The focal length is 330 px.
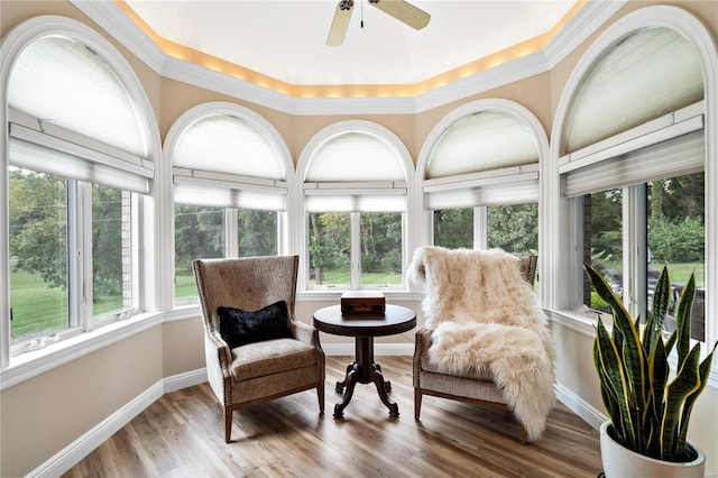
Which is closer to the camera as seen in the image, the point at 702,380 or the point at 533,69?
the point at 702,380

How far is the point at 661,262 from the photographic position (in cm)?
196

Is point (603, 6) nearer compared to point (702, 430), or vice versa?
point (702, 430)

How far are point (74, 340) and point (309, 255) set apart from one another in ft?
6.84

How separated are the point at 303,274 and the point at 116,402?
185cm

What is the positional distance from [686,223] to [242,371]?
2660 millimetres

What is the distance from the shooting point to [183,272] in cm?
301

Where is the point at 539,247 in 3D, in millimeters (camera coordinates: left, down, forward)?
(-1532, 72, 2848)

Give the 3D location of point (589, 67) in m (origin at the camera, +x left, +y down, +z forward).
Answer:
(-1.59, -1.18, 2.31)

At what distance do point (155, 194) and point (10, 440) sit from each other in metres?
1.72

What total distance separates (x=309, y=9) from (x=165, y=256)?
7.86 ft

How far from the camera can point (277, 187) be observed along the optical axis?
346 centimetres

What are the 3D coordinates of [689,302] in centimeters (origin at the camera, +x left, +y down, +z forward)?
(-135, 26, 137)

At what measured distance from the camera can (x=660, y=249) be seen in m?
1.96

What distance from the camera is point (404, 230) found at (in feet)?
12.1

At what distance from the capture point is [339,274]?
12.2 ft

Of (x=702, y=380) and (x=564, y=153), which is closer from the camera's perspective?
(x=702, y=380)

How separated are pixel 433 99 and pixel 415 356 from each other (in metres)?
2.50

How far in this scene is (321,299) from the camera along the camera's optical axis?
11.6 ft

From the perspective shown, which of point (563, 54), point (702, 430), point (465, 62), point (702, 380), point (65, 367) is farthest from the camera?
point (465, 62)

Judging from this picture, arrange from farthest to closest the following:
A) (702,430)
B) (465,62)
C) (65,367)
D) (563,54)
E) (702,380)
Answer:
1. (465,62)
2. (563,54)
3. (65,367)
4. (702,430)
5. (702,380)

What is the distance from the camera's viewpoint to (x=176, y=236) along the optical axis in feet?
9.70

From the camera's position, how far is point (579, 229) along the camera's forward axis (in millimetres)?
2641
